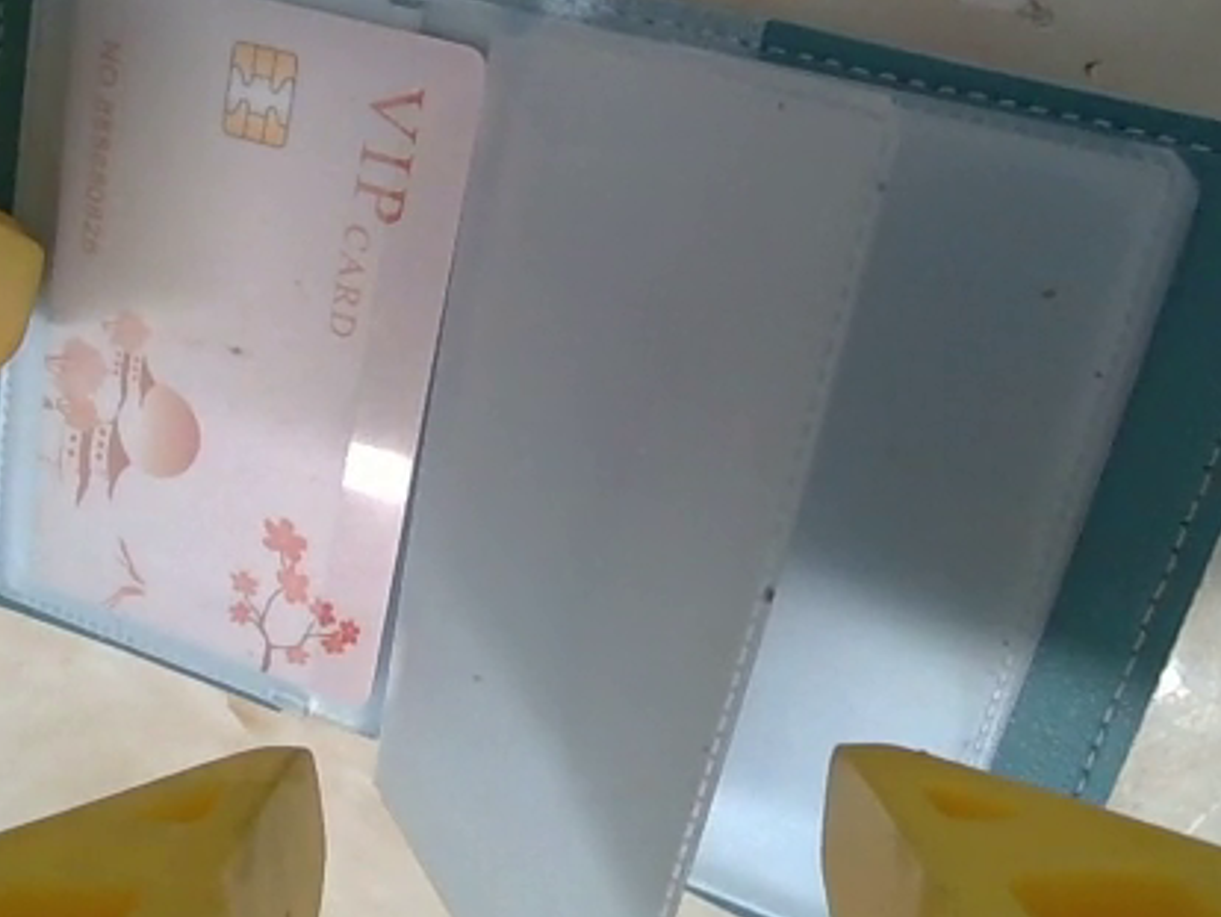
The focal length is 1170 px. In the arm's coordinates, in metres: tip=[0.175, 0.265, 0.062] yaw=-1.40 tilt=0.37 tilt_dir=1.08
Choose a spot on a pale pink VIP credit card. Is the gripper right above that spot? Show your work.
Pale pink VIP credit card: pixel (213, 322)
Spot straight below the gripper: (612, 725)
Gap right in the image ≈ -0.060 m
Gap up in the image ≈ 0.028 m
Image right, in the arm's axes = (cos(yaw), sin(yaw)) = (cos(-1.40), sin(-1.40)) = (0.170, -0.985)
Image up, in the arm's axes = (-sin(yaw), cos(yaw)) = (0.985, 0.170)
Move = gap right × image right + gap up × image up = -0.060 × (0.170, -0.985) + 0.028 × (0.985, 0.170) = (0.017, 0.064) m
Goal = tip + move = (0.175, 0.265) + (0.017, 0.064) = (0.192, 0.329) m
Distance to move = √(0.017² + 0.064²) = 0.066 m
Lined up (within 0.02 m)? 0.066 ≥ 0.02, so no
